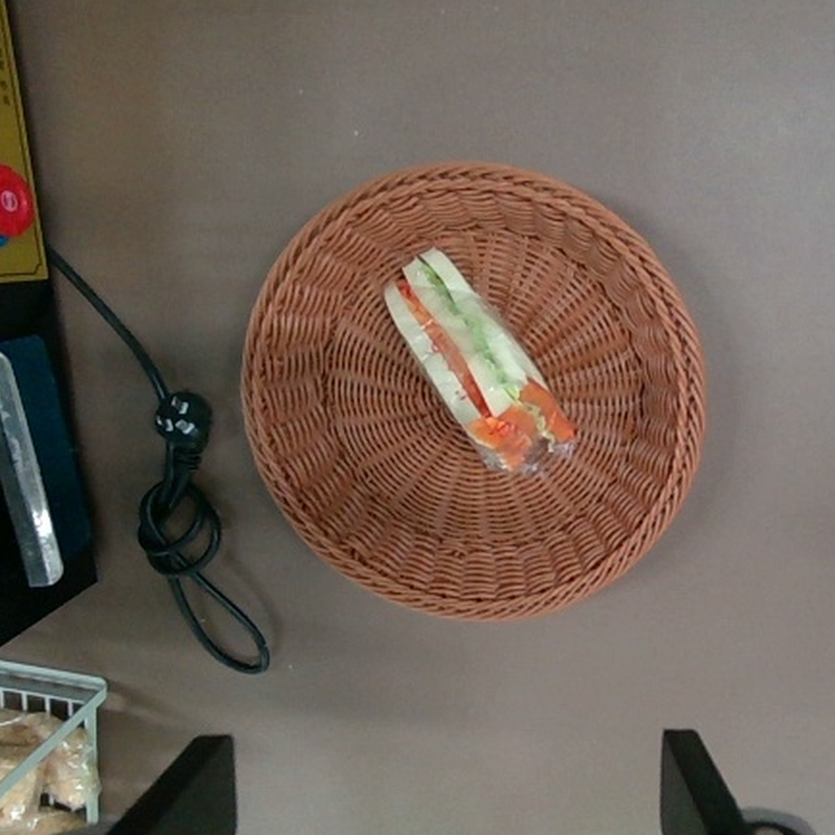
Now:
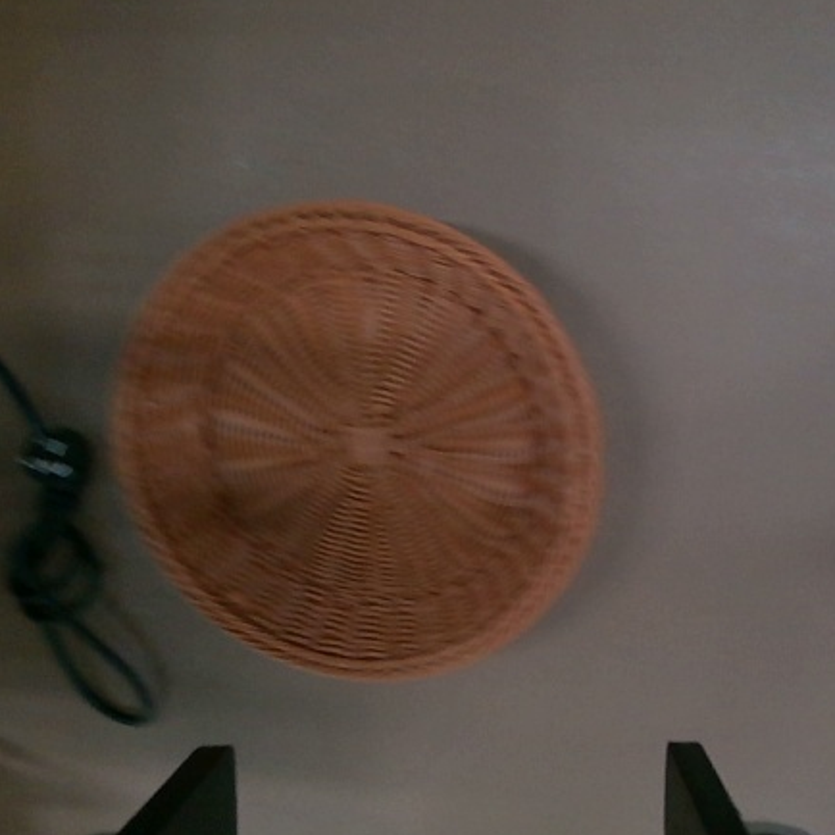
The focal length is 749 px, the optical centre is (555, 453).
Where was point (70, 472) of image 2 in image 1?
[195, 431]
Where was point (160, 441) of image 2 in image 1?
[284, 397]
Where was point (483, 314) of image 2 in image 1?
[588, 268]
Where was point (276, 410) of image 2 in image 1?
[388, 367]
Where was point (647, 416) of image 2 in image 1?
[742, 364]
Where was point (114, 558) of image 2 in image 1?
[232, 514]
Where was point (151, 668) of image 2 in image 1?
[266, 618]
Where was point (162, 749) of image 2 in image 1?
[276, 695]
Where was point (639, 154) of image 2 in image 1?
[736, 111]
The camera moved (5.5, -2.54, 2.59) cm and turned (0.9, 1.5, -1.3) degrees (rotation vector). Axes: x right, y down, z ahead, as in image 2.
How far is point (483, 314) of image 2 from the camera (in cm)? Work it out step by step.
Same point in image 1: (588, 268)
Lens distortion: small
With the camera's turn undone = (588, 268) rotated by (-0.9, -1.5, 1.3) degrees = (572, 281)
Parallax in x = 572 - 483 = 89 px
Pixels from centre = 572 - 555 = 17 px
Depth = (focal length * move right - pixels from centre * move ahead) / parallax = (749 * 5.5 - 17 * 2.59) / 89 = (4119.5 - 44.03) / 89 = 4075.47 / 89 = 45.8 cm
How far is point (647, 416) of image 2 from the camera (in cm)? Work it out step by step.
Same point in image 1: (742, 364)
Lens distortion: small
With the camera's turn undone = (742, 364) rotated by (-0.9, -1.5, 1.3) degrees = (723, 380)
Parallax in x = 723 - 647 = 76 px
Pixels from centre = 723 - 555 = 168 px
Depth = (focal length * move right - pixels from centre * move ahead) / parallax = (749 * 5.5 - 168 * 2.59) / 76 = (4119.5 - 435.12) / 76 = 3684.38 / 76 = 48.5 cm
